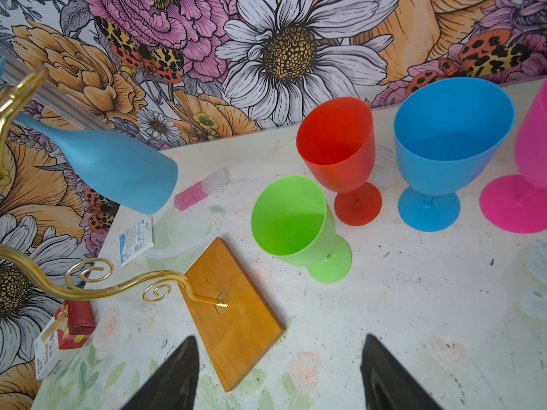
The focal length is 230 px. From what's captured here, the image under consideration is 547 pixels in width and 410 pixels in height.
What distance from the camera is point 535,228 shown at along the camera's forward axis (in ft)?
0.85

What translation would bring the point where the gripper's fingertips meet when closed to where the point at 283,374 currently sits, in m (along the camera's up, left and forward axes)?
(-0.174, -0.012, 0.230)

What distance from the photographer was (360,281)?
0.33m

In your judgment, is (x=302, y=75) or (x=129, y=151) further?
(x=302, y=75)

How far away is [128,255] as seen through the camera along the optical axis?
590 mm

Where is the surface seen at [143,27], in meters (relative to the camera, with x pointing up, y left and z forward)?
(0.295, 0.230, 0.429)

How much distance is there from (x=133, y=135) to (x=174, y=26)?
43.7 centimetres

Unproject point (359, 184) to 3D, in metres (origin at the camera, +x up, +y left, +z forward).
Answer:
(0.022, -0.101, 0.267)

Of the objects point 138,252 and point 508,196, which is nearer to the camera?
point 508,196

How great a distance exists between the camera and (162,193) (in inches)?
12.30

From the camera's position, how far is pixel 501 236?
0.27 m

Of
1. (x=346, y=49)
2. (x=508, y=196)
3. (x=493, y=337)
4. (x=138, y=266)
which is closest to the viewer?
(x=493, y=337)

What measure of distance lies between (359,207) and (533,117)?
21.3cm

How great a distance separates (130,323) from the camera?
1.650 ft

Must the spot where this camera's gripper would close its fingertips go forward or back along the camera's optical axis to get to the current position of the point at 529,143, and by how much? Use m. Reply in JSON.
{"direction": "forward", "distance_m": 0.090}

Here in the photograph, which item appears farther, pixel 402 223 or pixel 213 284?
pixel 213 284

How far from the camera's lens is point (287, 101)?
497mm

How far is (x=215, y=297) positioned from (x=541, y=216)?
464 millimetres

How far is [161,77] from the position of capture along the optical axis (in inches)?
20.35

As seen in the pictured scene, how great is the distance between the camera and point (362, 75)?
41.0 centimetres

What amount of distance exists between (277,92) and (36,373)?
2.765ft

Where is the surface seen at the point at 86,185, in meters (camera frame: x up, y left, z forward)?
(0.052, 0.543, 0.688)

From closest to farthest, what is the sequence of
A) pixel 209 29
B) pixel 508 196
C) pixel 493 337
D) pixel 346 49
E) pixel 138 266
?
pixel 493 337
pixel 508 196
pixel 346 49
pixel 209 29
pixel 138 266

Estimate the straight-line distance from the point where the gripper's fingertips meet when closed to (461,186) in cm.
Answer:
22.0

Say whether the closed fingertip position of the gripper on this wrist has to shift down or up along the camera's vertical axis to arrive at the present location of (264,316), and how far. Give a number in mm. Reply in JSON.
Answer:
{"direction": "down", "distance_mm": 106}

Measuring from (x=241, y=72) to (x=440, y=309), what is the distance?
48.7 cm

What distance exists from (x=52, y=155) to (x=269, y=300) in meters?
0.69
